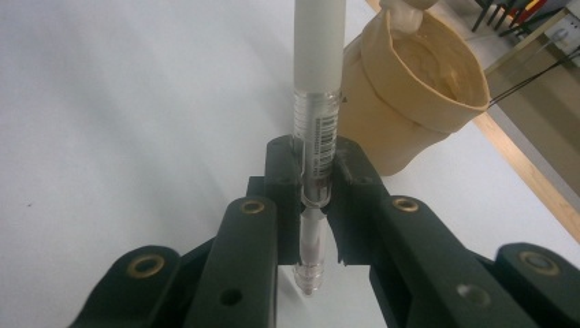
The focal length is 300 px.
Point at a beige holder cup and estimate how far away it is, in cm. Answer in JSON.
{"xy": [416, 92], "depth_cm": 13.0}
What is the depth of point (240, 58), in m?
0.20
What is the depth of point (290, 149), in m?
0.10
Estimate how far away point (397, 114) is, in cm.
14.2
